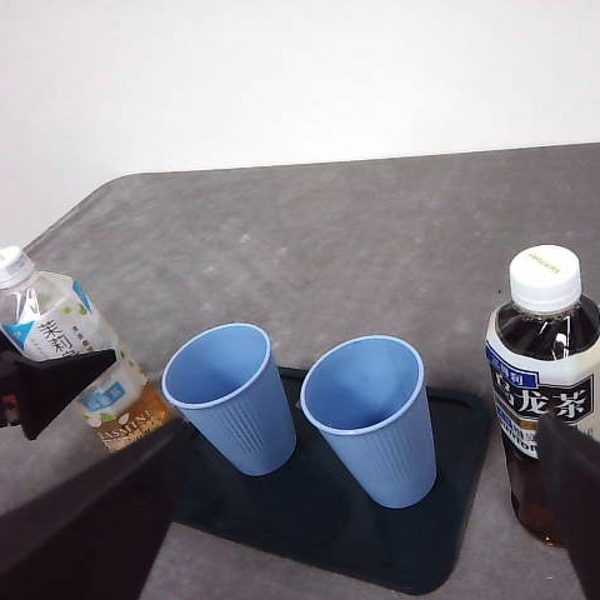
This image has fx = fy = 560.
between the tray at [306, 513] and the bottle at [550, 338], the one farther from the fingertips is the tray.
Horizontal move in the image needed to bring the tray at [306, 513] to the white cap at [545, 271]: right.
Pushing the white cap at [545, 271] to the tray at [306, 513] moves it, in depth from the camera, farther
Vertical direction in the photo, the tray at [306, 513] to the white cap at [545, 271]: up.
